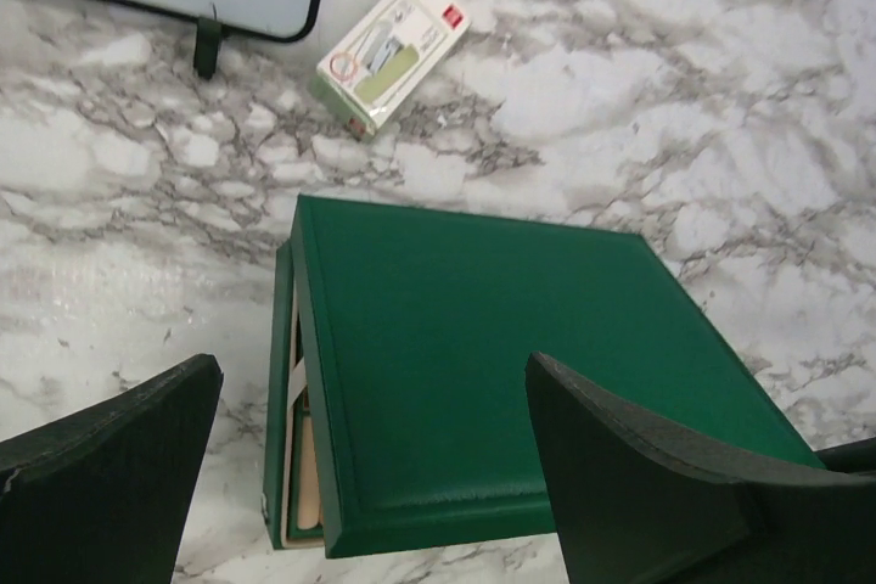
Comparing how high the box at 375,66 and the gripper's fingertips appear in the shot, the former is higher.
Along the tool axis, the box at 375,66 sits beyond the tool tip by 0.248 meters.
